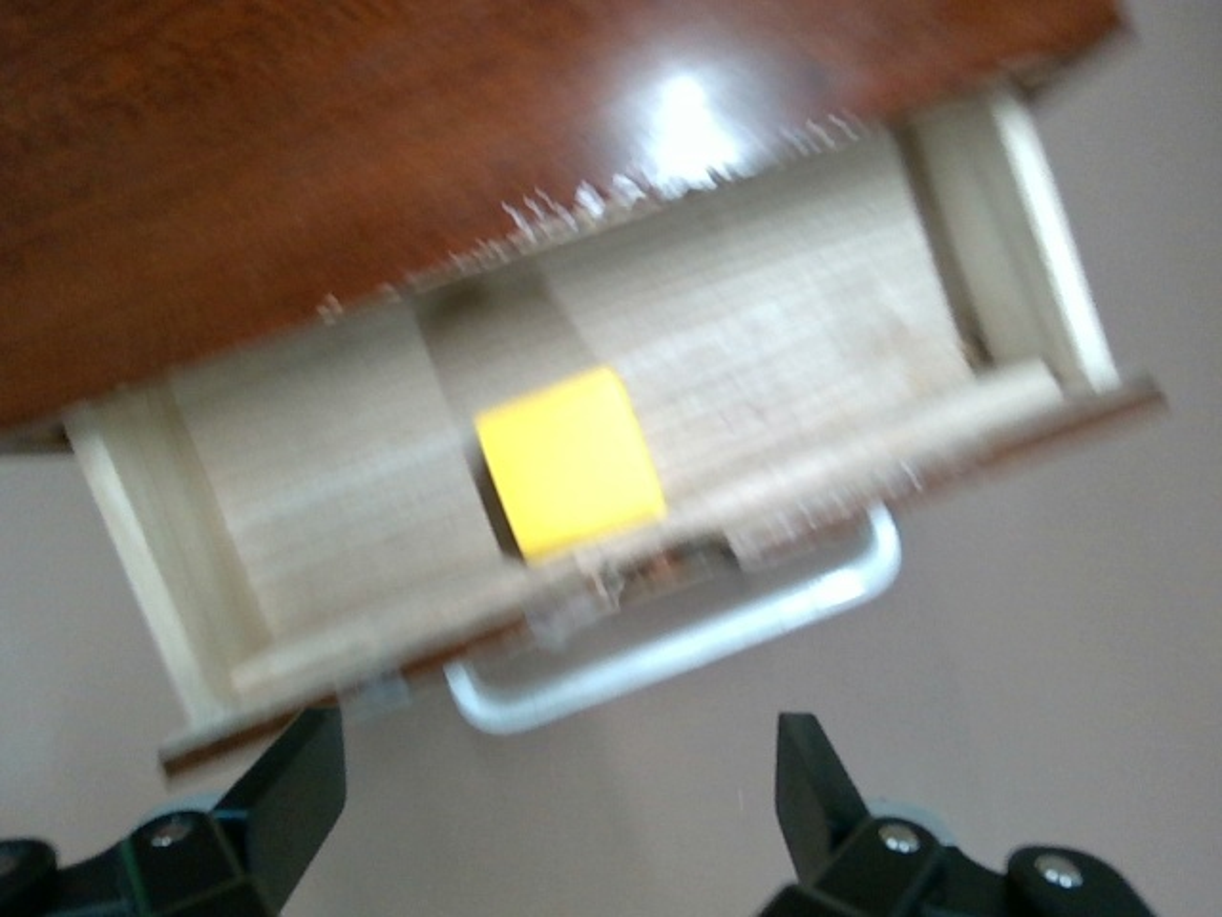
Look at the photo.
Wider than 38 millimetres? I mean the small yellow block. yes
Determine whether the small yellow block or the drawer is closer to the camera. the small yellow block
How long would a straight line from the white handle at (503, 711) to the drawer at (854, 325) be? approximately 212 millimetres
